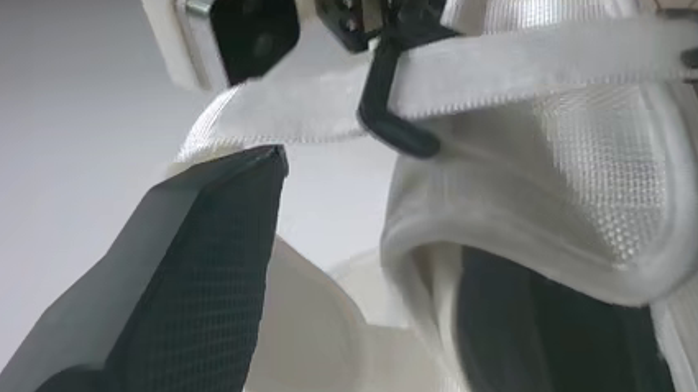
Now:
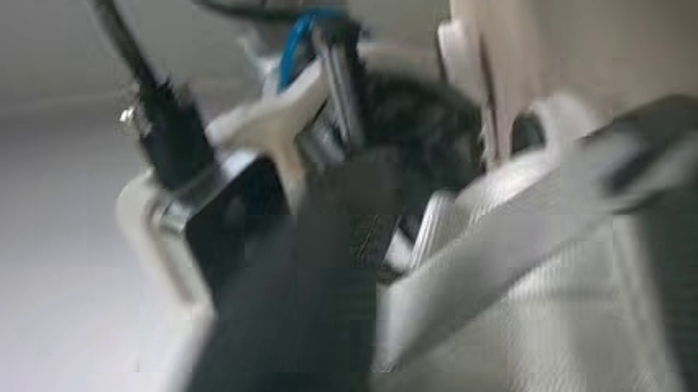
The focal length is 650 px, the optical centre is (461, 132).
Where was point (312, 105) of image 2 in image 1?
out of view
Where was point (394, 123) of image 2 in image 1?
out of view
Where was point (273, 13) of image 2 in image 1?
out of view
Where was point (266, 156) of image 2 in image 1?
out of view
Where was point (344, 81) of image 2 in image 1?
out of view
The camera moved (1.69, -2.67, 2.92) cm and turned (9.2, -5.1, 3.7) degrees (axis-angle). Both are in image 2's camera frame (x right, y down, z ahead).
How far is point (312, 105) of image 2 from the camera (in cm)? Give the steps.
Same point in image 1: out of view, so can't triangulate
Estimated depth ≈ 20.2 cm
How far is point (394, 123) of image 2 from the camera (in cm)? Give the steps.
Same point in image 1: out of view, so can't triangulate
Estimated depth ≈ 20.3 cm
